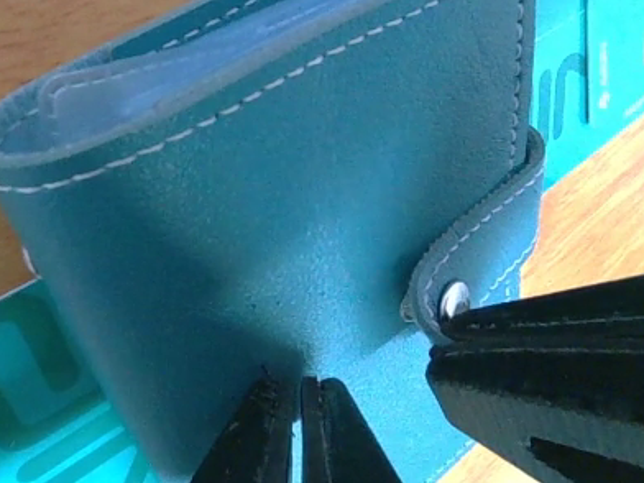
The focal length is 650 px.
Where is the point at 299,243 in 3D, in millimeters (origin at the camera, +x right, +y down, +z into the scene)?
(-3, 0, 81)

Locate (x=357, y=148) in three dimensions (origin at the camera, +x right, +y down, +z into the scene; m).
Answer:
(0.004, -0.012, 0.080)

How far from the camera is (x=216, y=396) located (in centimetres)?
8.7

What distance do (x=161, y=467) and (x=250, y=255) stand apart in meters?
0.036

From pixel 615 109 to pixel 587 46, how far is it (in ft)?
0.086

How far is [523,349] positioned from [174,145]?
0.172ft

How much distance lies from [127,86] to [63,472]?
0.199 feet

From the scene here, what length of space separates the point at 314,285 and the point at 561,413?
0.108 feet

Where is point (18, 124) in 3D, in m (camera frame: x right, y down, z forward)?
(-0.032, -0.012, 0.065)

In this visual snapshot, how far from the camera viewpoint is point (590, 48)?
13.9cm

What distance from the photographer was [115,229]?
64 millimetres

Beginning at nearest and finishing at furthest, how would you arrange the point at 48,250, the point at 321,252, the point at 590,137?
the point at 48,250, the point at 321,252, the point at 590,137

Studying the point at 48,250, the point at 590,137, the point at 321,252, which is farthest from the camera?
the point at 590,137

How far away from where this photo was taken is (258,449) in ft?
0.241

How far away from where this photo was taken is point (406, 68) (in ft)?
0.258

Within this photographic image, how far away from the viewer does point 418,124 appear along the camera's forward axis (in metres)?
0.084

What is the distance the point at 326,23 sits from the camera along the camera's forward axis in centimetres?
7.0

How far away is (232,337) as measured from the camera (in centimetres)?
8.3

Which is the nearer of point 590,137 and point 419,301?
point 419,301

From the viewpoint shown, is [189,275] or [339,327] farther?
[339,327]

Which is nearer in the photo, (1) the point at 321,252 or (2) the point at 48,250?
(2) the point at 48,250

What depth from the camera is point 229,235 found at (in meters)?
0.074

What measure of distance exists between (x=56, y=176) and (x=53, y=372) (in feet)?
0.127
